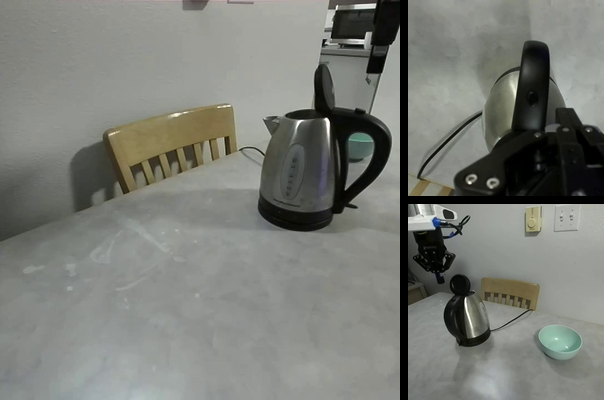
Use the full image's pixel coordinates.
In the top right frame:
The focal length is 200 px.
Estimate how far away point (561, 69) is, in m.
0.45
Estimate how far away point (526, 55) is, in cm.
24.6
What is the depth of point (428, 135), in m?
0.51
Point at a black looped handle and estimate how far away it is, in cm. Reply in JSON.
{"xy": [534, 62], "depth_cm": 24.1}
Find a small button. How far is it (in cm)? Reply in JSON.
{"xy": [532, 98], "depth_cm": 23.7}
